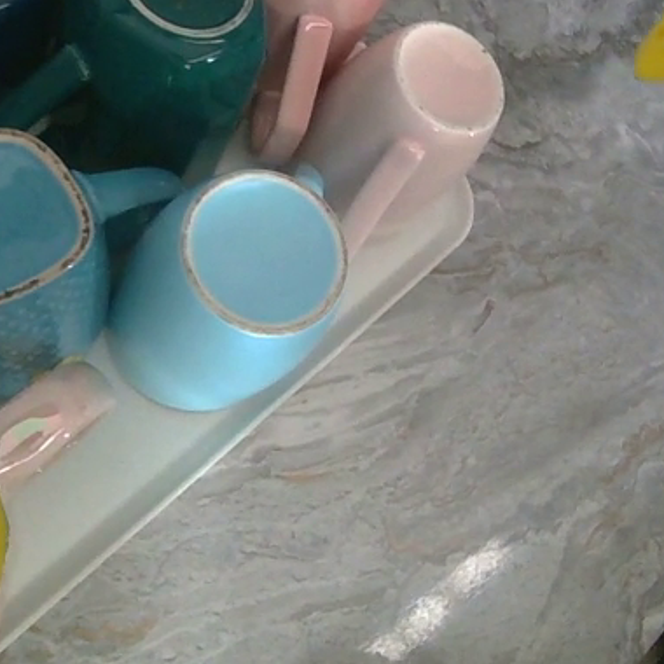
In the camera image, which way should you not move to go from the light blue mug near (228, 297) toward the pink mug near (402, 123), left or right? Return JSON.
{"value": "left"}
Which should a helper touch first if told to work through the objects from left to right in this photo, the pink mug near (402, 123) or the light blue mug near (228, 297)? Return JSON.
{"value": "the light blue mug"}
